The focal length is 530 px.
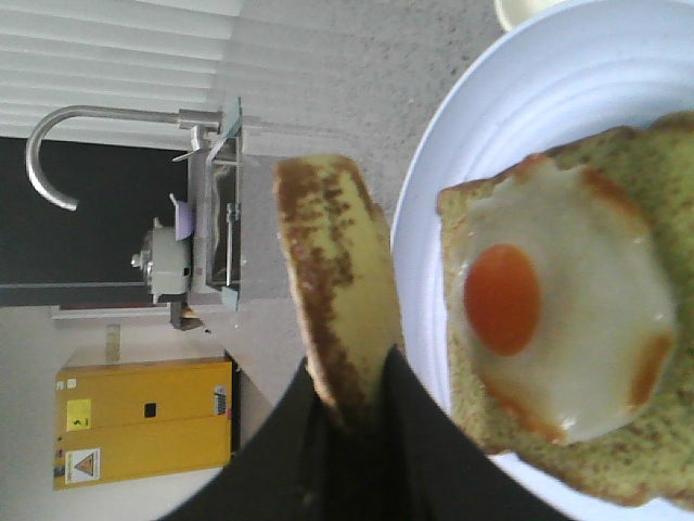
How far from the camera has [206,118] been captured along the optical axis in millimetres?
1170

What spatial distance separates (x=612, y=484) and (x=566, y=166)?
96 millimetres

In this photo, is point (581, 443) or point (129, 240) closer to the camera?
point (581, 443)

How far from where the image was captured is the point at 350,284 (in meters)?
0.10

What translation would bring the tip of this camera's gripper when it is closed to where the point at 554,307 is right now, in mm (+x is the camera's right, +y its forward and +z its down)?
(63, 50, -13)

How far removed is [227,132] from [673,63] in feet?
3.32

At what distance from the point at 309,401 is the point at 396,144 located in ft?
0.93

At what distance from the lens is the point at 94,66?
1.24 metres

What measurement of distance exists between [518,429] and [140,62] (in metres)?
1.26

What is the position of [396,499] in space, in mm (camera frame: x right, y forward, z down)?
(6, 64, 30)

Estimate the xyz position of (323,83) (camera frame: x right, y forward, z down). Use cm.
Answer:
(-1.9, 50.4, -15.5)

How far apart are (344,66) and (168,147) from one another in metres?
1.63

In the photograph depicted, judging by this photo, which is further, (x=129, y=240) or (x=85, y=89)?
(x=129, y=240)

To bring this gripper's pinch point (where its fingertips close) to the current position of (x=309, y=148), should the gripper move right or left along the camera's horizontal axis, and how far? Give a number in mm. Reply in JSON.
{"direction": "left", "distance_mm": 38}

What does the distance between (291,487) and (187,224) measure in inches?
70.42

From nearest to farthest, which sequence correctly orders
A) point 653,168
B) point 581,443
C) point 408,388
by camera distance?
1. point 408,388
2. point 653,168
3. point 581,443

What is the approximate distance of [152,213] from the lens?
194.7 cm

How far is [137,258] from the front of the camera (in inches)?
74.24

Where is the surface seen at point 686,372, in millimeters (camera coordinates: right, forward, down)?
(86, 135, 31)

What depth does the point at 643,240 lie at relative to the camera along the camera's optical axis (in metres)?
0.14

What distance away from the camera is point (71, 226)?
1882 millimetres

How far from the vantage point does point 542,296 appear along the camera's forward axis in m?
0.17

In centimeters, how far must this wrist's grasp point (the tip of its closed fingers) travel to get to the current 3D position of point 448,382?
16.3

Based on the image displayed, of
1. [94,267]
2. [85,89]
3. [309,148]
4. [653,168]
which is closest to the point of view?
[653,168]

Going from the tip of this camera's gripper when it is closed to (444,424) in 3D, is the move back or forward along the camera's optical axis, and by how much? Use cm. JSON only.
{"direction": "back", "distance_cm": 3.4}

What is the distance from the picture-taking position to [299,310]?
0.09m

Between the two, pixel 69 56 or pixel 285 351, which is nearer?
pixel 285 351
